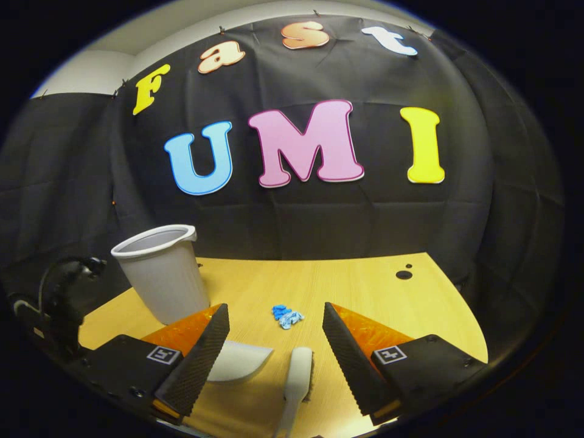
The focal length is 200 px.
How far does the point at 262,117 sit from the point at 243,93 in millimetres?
145

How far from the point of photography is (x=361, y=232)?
0.618 meters

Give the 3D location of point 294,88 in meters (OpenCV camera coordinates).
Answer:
(0.023, -0.491, 0.507)

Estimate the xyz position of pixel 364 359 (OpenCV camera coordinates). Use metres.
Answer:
(0.038, 0.076, 0.066)

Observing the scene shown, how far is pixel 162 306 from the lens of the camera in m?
0.325

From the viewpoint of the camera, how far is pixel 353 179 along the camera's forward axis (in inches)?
22.27

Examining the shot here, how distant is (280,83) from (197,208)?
63.0 cm

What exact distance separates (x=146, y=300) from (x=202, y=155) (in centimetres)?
58.6

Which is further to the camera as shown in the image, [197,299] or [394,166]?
[394,166]

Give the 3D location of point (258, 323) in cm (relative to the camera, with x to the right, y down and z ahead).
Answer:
(-6.9, 26.7, 37.6)

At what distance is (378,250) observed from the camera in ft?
2.055

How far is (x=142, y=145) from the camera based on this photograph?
2.165 ft

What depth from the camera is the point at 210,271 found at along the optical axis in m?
0.651

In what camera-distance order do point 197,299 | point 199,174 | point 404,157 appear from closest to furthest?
1. point 197,299
2. point 404,157
3. point 199,174

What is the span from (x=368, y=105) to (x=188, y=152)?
0.680 m

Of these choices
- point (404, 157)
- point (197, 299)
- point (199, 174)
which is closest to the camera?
point (197, 299)

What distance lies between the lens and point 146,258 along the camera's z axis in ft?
0.951

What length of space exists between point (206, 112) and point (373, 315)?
2.931 ft

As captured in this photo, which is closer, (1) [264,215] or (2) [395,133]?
(2) [395,133]

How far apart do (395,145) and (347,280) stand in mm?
492

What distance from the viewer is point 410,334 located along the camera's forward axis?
0.886ft

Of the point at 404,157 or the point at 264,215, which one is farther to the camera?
the point at 264,215

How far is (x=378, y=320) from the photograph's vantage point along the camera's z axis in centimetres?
34.1
